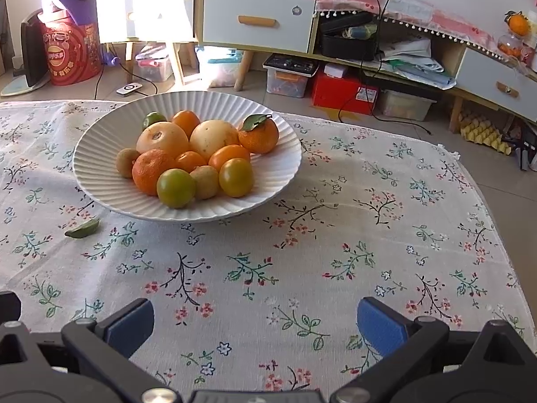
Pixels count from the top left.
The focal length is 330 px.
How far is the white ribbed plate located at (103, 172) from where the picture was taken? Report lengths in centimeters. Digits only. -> 27
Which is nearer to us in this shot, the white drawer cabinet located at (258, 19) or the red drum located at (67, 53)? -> white drawer cabinet
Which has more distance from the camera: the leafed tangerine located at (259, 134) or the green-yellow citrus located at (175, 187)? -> leafed tangerine
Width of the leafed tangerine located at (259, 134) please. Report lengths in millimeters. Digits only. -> 37
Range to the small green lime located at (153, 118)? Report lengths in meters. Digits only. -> 0.31
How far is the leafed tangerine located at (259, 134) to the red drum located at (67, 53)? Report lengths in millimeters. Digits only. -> 1260
